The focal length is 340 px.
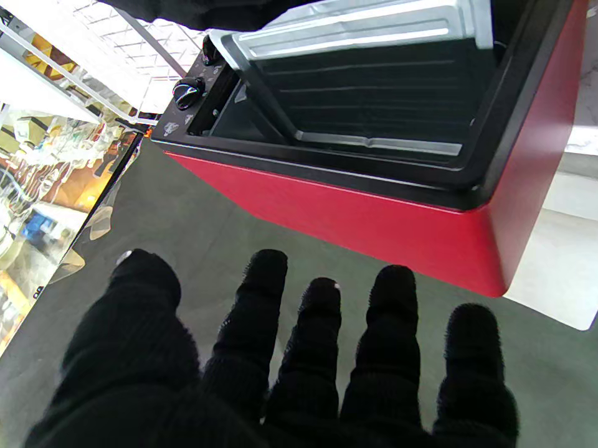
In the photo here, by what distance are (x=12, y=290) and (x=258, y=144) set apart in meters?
1.864

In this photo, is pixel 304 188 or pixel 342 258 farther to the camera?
pixel 342 258

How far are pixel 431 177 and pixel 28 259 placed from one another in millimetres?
1997

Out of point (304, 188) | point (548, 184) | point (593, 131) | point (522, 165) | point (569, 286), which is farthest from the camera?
point (569, 286)

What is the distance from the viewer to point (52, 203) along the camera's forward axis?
171.9cm

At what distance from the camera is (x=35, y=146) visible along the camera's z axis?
2.275 m

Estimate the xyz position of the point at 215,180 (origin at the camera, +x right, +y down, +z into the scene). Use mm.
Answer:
(-91, -48, 373)

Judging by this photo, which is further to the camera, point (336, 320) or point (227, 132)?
point (227, 132)

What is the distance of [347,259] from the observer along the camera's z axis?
639mm

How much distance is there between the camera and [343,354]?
580 mm

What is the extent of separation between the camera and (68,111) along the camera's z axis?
5.080ft

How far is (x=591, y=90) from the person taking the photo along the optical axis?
30.2 centimetres

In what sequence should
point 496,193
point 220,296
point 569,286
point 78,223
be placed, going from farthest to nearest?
point 78,223
point 220,296
point 569,286
point 496,193

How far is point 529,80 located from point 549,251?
0.406 meters

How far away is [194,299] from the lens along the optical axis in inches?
28.82

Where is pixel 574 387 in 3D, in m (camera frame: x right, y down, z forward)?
(0.350, 0.208, 0.427)

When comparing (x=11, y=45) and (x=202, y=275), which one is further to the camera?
(x=11, y=45)

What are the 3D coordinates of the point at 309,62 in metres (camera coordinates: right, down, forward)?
(0.009, -0.144, 0.310)

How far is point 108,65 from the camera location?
0.774 meters

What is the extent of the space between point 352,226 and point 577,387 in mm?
393

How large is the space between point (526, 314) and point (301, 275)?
36.6cm

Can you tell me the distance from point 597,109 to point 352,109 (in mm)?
219

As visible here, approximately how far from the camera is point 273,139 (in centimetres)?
39.4
